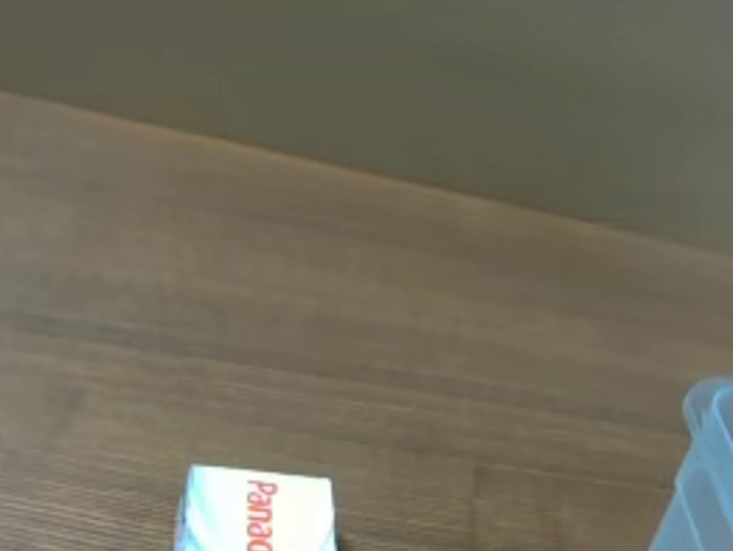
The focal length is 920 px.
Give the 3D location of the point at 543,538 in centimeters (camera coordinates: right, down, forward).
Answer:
(7.1, 10.5, 35.9)

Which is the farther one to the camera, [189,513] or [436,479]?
[436,479]

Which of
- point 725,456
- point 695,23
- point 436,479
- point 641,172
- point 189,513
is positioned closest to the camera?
point 725,456

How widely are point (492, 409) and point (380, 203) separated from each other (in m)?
0.20

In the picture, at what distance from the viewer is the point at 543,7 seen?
555mm

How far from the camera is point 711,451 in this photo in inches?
10.42

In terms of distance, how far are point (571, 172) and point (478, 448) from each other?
27.4cm

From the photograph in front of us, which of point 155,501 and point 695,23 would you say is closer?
point 155,501

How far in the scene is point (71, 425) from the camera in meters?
0.35

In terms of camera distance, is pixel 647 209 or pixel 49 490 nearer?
pixel 49 490

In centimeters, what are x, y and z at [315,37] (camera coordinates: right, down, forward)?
(-3.1, -14.7, 57.1)

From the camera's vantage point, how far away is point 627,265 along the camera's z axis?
592 mm

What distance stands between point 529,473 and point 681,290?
0.24m

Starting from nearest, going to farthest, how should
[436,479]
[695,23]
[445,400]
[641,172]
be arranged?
[436,479], [445,400], [695,23], [641,172]

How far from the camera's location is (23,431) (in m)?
0.35

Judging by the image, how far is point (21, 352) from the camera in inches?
15.11

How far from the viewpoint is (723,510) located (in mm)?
247

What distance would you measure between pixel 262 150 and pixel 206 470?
0.33m

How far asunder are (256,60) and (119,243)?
0.17 m

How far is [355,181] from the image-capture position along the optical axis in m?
0.61

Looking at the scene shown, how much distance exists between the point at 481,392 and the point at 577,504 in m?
0.07

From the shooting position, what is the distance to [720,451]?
0.26 meters

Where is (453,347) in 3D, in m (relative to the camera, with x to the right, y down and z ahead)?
(0.045, 0.036, 0.462)
